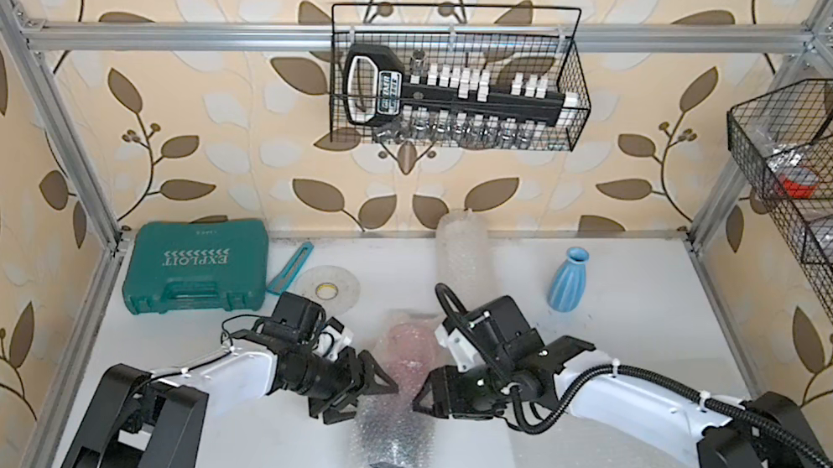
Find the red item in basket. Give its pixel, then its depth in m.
(799, 192), 0.829 m
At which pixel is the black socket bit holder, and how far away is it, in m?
(379, 86), 0.858 m
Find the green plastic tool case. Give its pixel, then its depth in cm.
(222, 262), 111.9 cm
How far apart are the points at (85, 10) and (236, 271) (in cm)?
46.8
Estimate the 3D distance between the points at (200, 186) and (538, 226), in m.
0.673
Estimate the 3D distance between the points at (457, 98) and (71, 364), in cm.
80.1
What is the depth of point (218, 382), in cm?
59.3
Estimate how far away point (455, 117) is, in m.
0.881
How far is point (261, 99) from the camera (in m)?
1.031
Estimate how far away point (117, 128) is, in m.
1.078
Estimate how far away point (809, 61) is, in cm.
92.3
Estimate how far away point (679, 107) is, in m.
1.045
